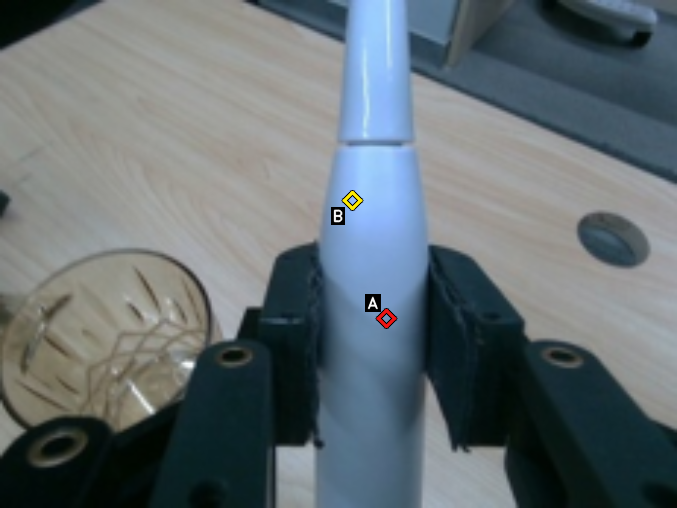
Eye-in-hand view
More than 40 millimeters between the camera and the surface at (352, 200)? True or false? true
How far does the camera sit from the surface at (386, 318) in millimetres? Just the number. 89
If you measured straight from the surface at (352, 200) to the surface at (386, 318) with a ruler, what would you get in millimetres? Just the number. 24
